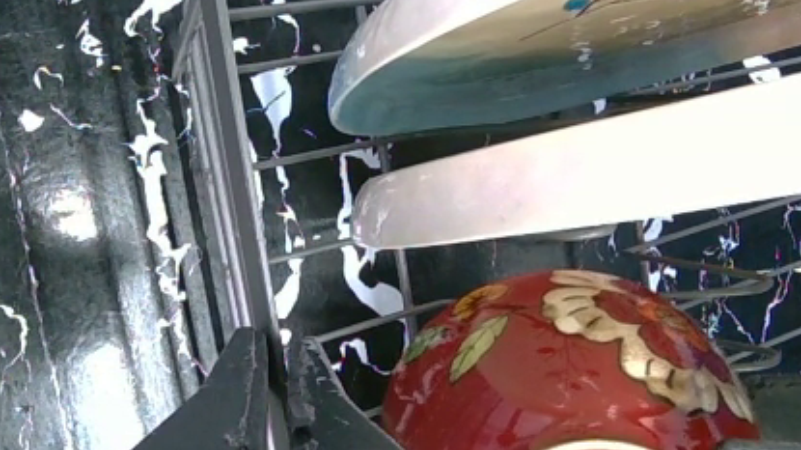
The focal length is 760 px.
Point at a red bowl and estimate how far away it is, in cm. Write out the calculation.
Pixel: (547, 360)
Opposite edges: (392, 381), (738, 381)
Size in the image = 738 − 392 = 346 px
True size ≈ 9.8 cm
Distance = focal length × true size / size in the image = 760 × 9.8 / 346 = 21.5 cm
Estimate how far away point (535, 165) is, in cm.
13.1
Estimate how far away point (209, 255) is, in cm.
25.4
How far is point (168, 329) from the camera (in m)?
0.251
